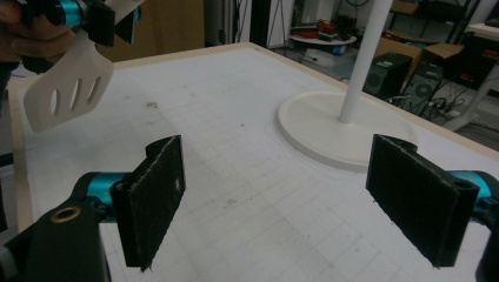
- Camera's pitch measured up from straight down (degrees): 53
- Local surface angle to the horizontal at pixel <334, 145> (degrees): 0
